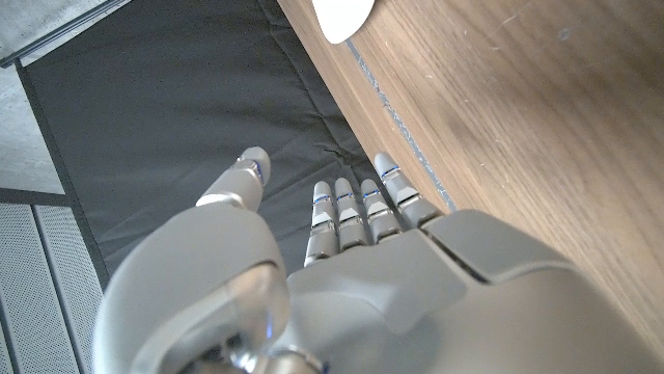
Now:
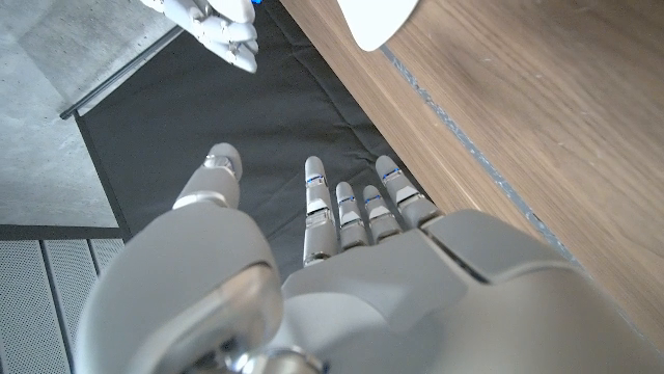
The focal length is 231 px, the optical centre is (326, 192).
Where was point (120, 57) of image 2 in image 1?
[75, 6]
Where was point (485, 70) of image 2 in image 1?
[428, 86]
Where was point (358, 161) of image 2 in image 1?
[327, 153]
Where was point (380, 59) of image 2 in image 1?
[348, 56]
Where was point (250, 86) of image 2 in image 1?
[222, 61]
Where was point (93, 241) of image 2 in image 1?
[38, 207]
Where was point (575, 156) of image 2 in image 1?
[492, 177]
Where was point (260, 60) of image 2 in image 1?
[236, 35]
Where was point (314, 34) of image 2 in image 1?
[293, 16]
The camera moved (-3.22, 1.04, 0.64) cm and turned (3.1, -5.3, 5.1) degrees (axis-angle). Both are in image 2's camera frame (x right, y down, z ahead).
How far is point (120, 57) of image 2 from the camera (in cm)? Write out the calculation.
Same point in image 1: (75, 6)
Lens distortion: small, but non-square pixels can throw off triangulation
Depth by eye ≈ 83.4 cm
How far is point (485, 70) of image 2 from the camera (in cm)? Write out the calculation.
Same point in image 1: (428, 86)
Lens distortion: small, but non-square pixels can throw off triangulation
Depth by eye ≈ 19.8 cm
